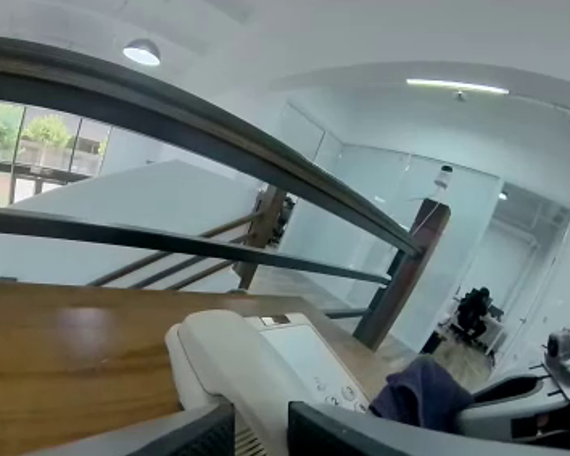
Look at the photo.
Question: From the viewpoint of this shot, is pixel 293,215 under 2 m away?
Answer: no

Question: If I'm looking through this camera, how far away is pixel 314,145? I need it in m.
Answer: 5.11

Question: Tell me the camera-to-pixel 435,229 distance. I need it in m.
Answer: 1.47

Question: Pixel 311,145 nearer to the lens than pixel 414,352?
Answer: no

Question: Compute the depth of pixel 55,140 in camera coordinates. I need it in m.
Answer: 3.80

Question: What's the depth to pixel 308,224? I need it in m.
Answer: 5.28

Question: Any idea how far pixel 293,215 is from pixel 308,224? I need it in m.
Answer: 0.41

